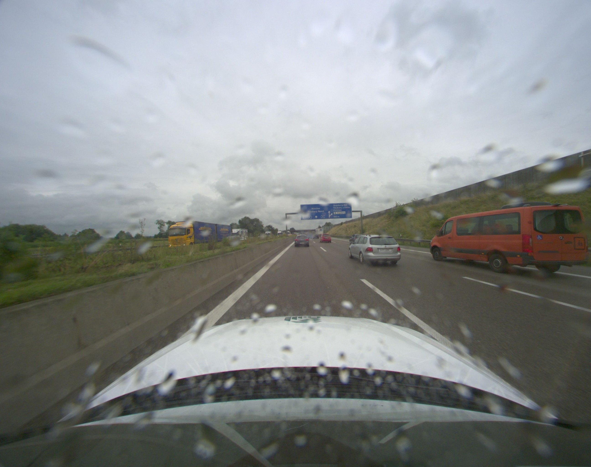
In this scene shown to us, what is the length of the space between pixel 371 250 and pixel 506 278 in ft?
14.1

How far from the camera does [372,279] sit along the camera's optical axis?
284 inches

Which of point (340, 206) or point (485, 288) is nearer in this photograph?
point (485, 288)

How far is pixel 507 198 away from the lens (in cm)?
2442

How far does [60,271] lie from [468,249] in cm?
1302

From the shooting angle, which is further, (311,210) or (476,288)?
(311,210)

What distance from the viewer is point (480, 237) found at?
901 centimetres

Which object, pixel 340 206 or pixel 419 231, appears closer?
pixel 419 231

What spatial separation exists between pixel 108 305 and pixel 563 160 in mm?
34232

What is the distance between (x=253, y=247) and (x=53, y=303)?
354 inches

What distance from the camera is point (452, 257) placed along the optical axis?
1076 centimetres

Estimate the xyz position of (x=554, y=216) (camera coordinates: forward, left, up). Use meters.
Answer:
(6.41, -7.39, 0.44)

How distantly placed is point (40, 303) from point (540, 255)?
1082 centimetres

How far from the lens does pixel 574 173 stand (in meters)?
20.5

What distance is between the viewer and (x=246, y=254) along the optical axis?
948 cm

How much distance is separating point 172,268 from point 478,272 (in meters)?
9.91

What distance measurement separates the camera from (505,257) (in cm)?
788

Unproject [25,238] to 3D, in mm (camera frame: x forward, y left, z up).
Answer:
(3316, 4109, -96)

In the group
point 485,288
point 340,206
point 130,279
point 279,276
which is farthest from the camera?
point 340,206

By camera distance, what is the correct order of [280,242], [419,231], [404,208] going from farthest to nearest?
[404,208], [419,231], [280,242]

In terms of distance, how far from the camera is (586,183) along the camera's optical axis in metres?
17.6

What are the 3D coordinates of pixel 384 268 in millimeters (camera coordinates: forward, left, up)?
(9396, -3595, -1505)

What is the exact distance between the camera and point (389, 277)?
298 inches
